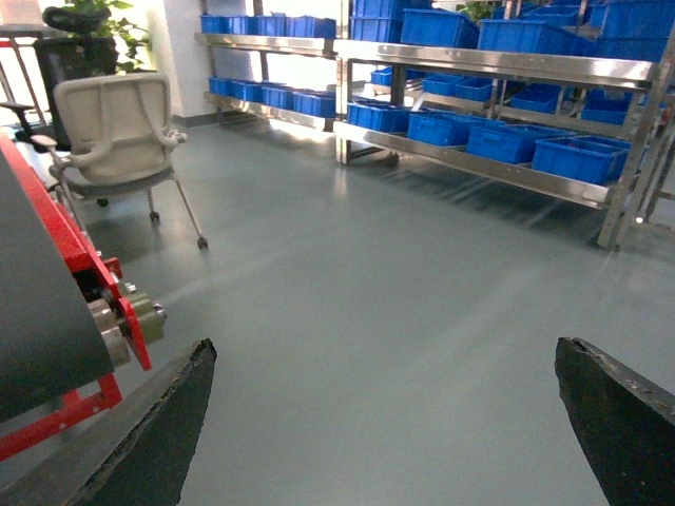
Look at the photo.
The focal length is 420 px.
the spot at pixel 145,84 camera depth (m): 1.7
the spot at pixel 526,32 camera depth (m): 2.1
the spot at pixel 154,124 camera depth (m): 1.8
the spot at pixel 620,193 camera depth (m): 2.1
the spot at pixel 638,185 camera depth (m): 2.1
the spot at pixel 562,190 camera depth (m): 2.1
